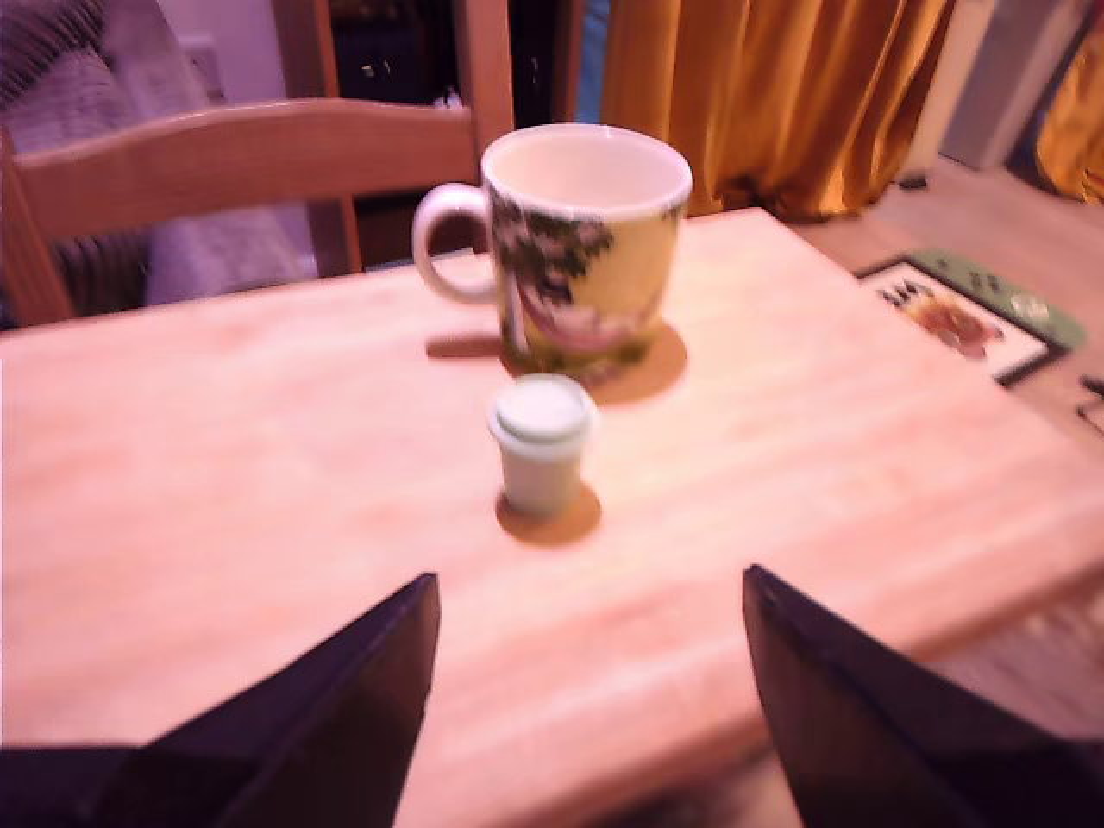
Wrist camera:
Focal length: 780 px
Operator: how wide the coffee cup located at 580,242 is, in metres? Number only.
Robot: 0.103
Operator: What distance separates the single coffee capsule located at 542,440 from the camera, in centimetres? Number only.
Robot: 24.5
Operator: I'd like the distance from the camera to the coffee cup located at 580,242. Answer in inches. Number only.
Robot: 11.2
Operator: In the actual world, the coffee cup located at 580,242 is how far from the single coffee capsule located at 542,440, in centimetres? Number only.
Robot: 8.2
